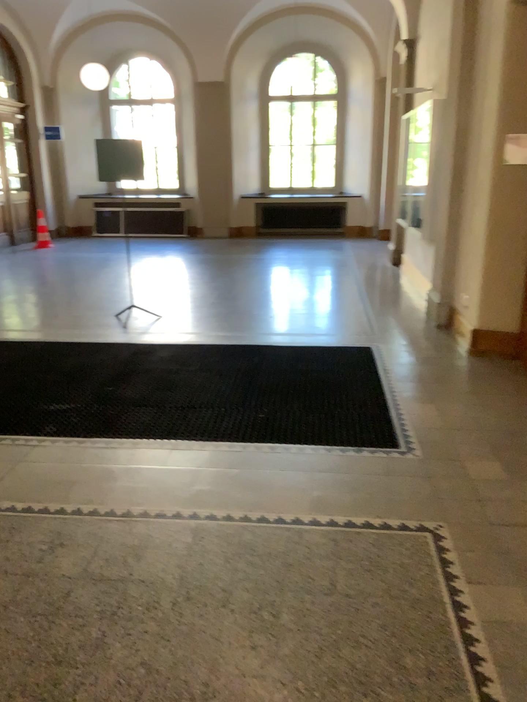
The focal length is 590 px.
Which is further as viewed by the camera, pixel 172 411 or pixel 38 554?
pixel 172 411

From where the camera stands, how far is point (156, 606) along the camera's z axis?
2.15m

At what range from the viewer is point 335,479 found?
2.99 m

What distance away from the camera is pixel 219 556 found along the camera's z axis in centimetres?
242

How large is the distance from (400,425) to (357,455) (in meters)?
0.51

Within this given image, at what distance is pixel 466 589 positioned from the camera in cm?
221

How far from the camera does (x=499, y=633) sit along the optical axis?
79.6 inches

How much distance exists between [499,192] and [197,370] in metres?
2.73

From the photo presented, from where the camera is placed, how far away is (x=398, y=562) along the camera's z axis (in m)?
2.37

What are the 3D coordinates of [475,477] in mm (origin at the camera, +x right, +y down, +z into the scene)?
(1085, 685, 3008)

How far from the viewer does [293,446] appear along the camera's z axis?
11.0 feet

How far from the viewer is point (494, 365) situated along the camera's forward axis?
4.70 meters

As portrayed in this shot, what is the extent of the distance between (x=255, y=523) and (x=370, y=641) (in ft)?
2.60

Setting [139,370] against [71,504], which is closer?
[71,504]

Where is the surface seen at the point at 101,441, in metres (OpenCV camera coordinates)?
(-0.94, 0.57, 3.43)

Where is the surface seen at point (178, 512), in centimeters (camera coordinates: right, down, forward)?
(-39, 78, 271)

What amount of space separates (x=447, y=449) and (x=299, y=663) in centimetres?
173

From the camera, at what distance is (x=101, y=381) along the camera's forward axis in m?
4.34

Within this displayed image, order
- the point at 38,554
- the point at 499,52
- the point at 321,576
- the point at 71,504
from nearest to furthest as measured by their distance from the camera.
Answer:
the point at 321,576, the point at 38,554, the point at 71,504, the point at 499,52

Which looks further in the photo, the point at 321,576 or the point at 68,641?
the point at 321,576

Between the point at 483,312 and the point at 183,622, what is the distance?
3.68m

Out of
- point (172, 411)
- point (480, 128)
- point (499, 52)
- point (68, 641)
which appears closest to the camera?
point (68, 641)

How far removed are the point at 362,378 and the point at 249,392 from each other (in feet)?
2.85
